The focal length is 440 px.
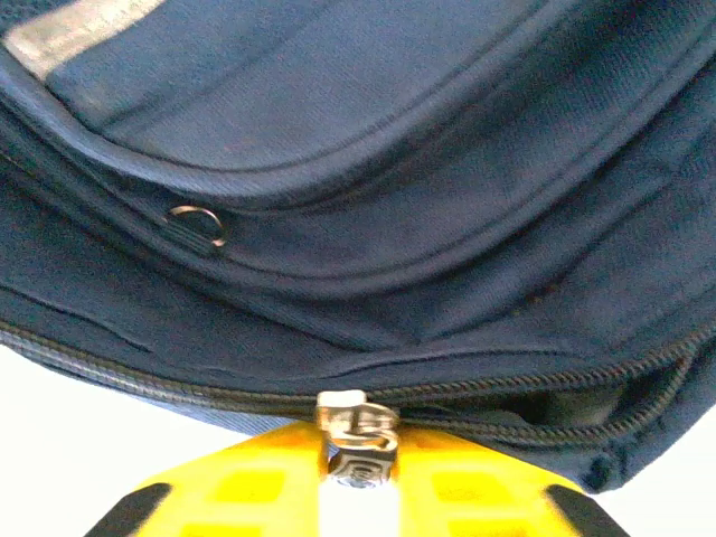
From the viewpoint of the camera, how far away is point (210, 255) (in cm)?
10.1

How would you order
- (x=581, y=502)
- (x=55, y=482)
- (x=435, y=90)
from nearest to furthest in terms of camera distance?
(x=581, y=502) → (x=435, y=90) → (x=55, y=482)

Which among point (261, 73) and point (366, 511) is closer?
point (261, 73)

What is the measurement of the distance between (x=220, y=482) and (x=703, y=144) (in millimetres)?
121

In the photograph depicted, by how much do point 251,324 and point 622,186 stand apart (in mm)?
92

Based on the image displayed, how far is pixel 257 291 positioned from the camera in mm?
103

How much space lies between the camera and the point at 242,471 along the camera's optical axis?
0.071 meters

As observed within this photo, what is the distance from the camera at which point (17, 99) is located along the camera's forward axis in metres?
0.090

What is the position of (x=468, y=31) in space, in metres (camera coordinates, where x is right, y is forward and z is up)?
(0.023, 0.090, 0.050)

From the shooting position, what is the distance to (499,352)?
0.091m

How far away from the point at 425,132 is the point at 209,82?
4.6 centimetres

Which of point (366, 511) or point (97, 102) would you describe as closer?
point (97, 102)

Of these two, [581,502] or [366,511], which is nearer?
[581,502]

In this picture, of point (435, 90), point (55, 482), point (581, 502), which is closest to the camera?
point (581, 502)

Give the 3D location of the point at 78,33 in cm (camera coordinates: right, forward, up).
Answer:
(-6.0, 9.3, 5.1)

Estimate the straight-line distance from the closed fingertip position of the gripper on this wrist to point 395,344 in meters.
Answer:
0.023

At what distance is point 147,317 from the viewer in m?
0.094

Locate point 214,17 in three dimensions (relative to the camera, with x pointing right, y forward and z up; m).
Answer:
(-0.030, 0.092, 0.054)

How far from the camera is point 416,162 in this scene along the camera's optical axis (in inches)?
3.74

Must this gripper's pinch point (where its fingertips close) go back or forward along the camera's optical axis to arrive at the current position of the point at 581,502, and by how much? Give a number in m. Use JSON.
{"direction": "back", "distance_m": 0.033}

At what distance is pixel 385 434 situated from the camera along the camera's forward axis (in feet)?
0.269

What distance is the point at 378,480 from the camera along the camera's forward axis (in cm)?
8.8

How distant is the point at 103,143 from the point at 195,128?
0.019m

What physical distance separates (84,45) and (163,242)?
0.045 metres

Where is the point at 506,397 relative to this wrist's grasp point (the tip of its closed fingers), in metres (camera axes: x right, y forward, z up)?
(0.031, 0.000, 0.009)

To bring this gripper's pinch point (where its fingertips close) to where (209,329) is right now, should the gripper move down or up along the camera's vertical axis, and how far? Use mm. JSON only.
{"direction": "up", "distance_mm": 23}

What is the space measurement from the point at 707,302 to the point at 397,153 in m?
0.069
